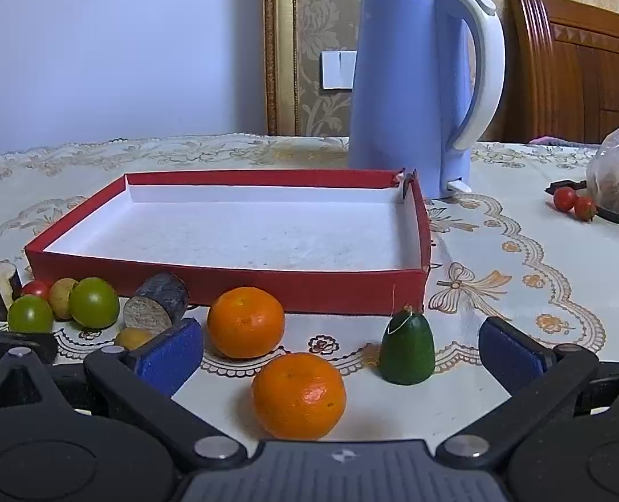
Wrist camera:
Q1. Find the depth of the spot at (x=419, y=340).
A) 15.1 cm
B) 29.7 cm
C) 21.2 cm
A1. C

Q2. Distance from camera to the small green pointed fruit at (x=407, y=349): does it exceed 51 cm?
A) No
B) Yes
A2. A

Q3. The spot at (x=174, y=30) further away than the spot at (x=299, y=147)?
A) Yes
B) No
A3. A

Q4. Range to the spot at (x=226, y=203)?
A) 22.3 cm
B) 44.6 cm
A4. B

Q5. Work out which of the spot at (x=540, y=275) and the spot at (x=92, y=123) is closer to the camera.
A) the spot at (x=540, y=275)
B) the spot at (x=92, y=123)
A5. A

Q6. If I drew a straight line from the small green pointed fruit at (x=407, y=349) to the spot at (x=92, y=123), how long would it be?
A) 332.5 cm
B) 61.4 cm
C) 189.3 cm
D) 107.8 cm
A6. D

